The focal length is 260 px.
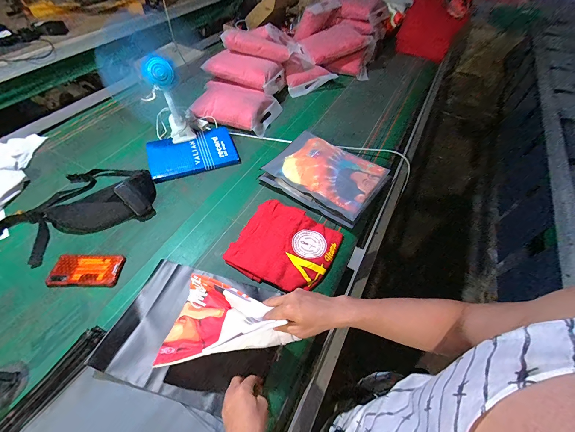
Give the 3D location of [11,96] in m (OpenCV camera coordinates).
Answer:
(-1.329, -0.572, 1.274)

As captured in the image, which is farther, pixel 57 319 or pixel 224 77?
pixel 224 77

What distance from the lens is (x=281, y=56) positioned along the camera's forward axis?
1133mm

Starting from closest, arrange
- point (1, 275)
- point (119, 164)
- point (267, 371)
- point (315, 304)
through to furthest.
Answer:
1. point (315, 304)
2. point (267, 371)
3. point (1, 275)
4. point (119, 164)

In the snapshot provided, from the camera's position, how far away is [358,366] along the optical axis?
0.806 meters

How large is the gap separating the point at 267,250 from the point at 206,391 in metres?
0.325

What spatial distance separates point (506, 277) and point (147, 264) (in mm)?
1525

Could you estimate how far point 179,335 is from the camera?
54.6cm

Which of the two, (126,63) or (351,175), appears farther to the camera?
(126,63)

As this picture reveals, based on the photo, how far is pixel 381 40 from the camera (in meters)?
1.529

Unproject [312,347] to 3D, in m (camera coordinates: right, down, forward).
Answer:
(0.056, 0.289, 0.581)

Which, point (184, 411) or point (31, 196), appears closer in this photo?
point (184, 411)

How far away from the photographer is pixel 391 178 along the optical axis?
90.7 cm

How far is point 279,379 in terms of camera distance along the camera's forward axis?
542 millimetres

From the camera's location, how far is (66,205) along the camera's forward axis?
756 millimetres

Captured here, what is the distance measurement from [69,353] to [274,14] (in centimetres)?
183.9

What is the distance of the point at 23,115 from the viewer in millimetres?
1465

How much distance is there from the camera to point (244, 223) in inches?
30.09

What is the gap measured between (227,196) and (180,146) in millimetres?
260

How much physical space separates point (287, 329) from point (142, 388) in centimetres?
30.7

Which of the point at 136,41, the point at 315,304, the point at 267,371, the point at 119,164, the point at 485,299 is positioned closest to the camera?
the point at 315,304

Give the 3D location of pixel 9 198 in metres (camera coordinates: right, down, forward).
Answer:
(-0.809, -0.050, 0.771)

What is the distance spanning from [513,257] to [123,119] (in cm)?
175.5
